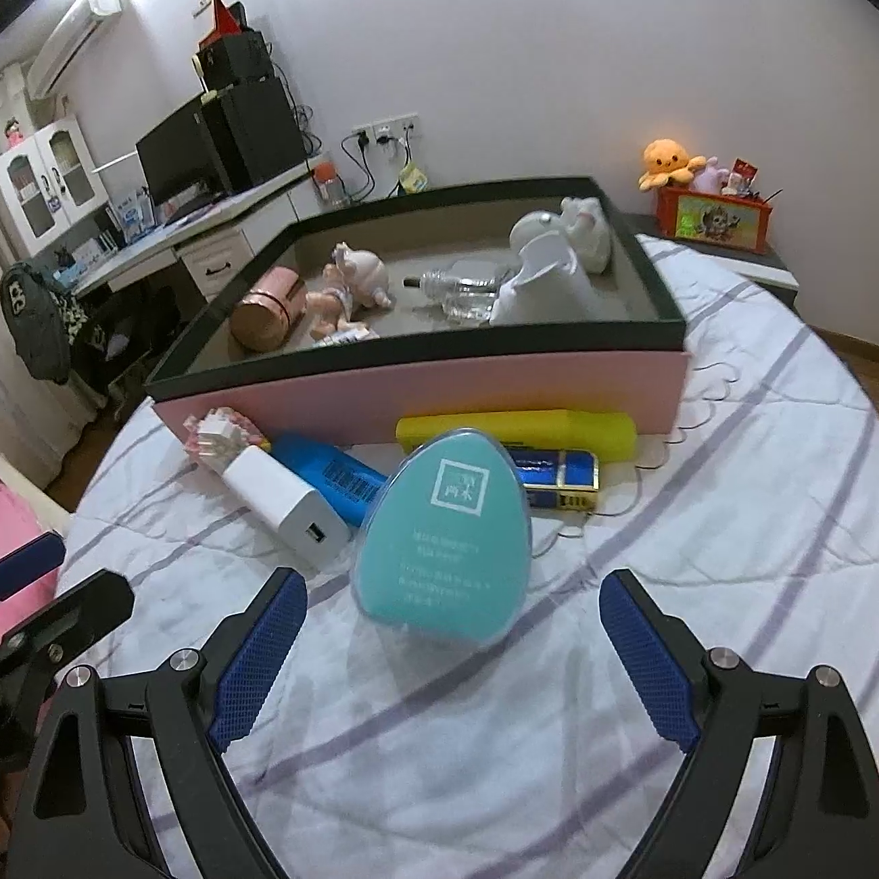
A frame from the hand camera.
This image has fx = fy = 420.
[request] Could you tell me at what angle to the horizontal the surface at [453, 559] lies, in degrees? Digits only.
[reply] 22
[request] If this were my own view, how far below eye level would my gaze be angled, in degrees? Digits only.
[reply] 47
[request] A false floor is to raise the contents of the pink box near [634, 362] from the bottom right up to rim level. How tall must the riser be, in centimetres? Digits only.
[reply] 5.2
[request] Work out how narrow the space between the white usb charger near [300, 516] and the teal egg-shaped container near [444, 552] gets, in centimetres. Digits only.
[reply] 3.2
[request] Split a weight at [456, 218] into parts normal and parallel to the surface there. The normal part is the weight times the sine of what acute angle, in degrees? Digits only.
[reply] 12
